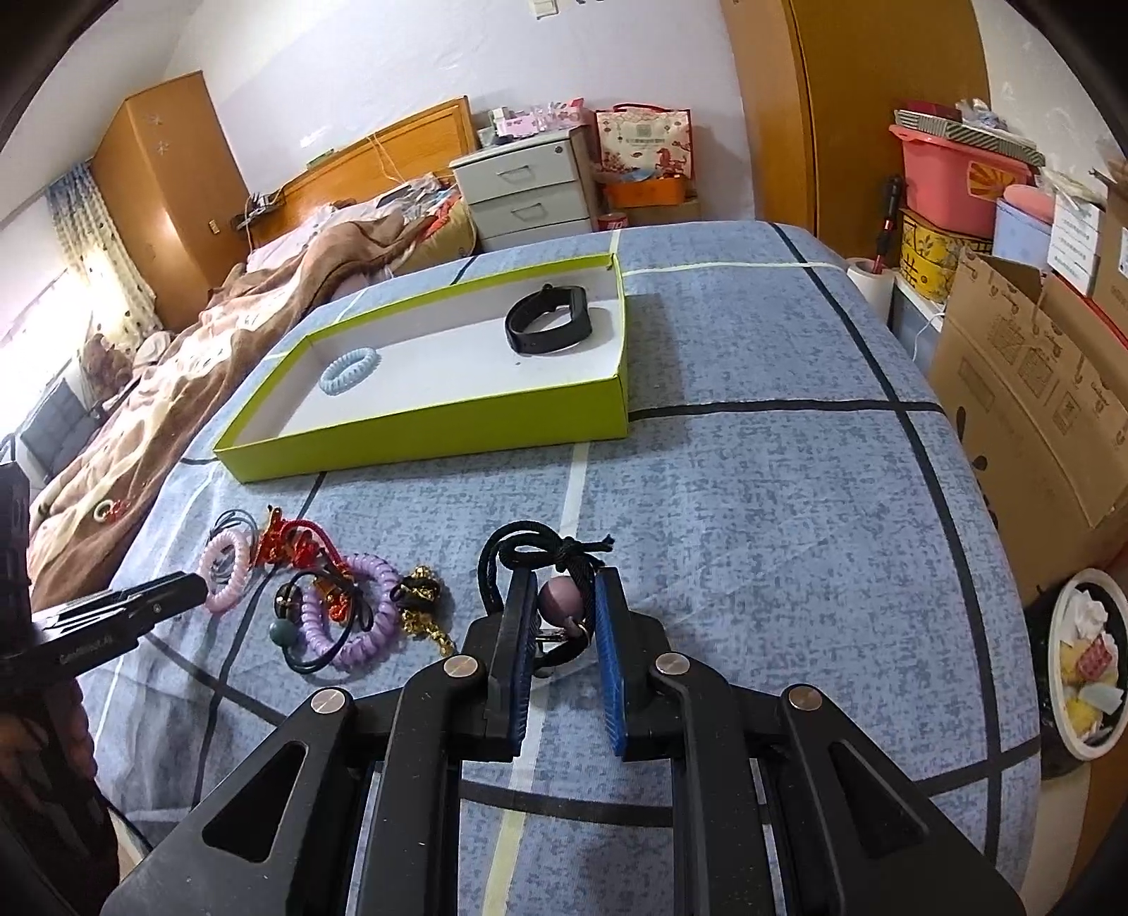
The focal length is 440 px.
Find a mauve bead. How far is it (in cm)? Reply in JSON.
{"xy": [558, 602], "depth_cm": 11.6}
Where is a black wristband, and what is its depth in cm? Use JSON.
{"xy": [546, 300], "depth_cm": 27.9}
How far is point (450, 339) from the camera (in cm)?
29.8
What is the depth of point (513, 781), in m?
0.106
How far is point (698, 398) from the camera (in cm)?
19.5
